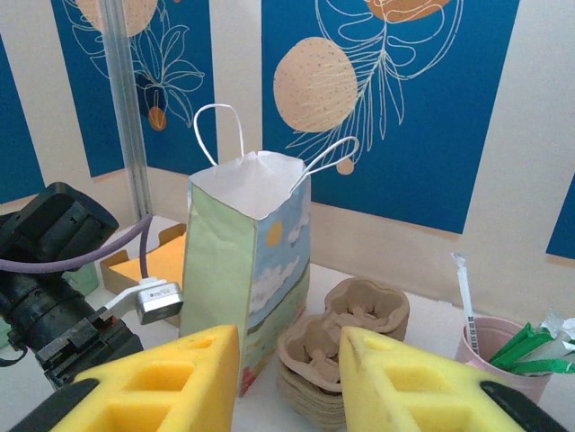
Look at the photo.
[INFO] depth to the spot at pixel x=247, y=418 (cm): 43.6
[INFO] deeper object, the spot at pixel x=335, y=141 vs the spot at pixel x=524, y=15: spot at pixel x=335, y=141
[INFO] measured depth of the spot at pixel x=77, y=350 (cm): 28.3
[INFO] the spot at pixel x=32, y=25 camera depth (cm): 69.6
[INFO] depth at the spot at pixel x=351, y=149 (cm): 66.7
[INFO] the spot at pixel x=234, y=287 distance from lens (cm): 39.2
